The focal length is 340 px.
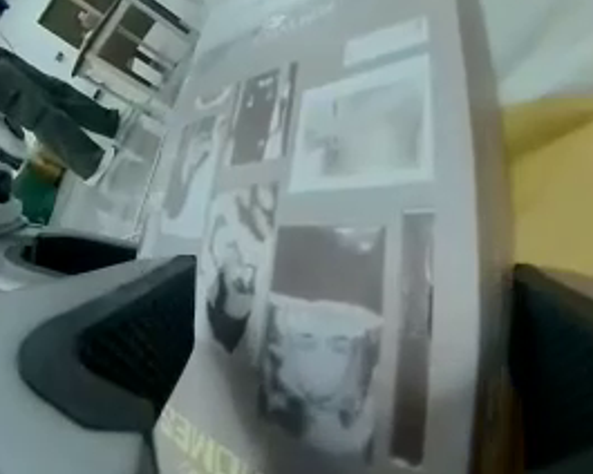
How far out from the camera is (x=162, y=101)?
58.22 inches

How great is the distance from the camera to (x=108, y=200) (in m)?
1.592

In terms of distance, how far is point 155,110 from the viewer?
59.60 inches

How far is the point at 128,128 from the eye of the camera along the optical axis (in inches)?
73.11
